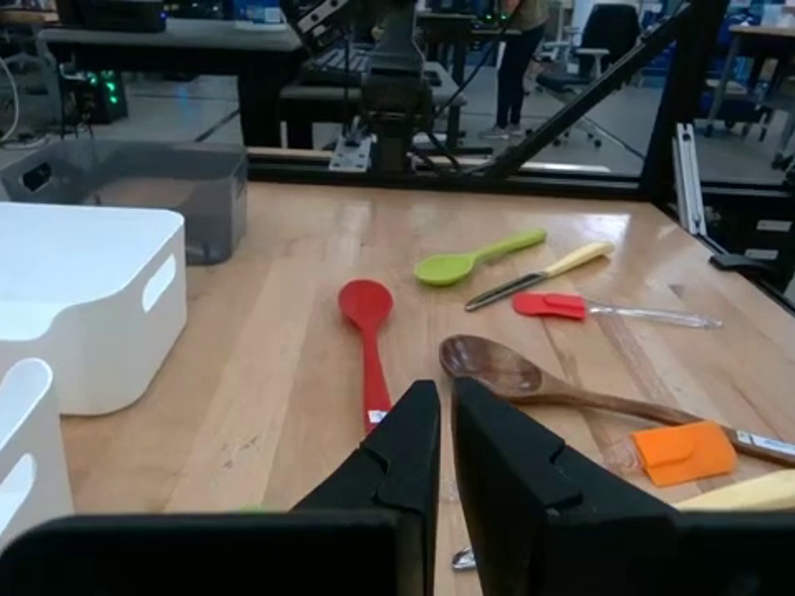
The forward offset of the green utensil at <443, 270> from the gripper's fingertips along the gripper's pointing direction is 36.7 cm.
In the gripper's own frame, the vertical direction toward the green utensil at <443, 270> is down.
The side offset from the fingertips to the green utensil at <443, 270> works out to 3.6 cm right.
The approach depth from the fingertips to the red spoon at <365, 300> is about 30.6 cm.
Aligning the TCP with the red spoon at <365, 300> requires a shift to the left.
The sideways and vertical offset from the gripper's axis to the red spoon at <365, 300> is 3.1 cm left and 8.8 cm down.
